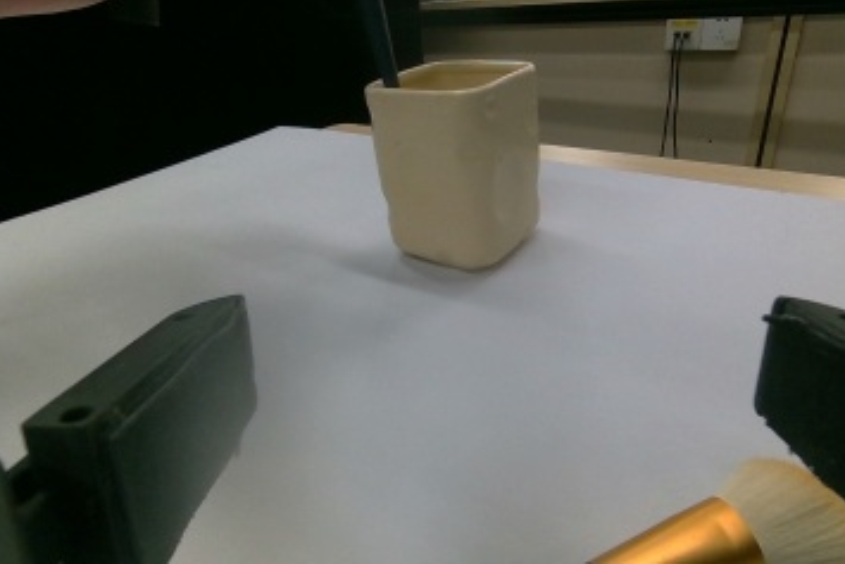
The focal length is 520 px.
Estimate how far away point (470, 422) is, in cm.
21.5
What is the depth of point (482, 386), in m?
0.233
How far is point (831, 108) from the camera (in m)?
1.225
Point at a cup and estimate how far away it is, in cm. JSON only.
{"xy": [458, 160], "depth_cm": 27.5}
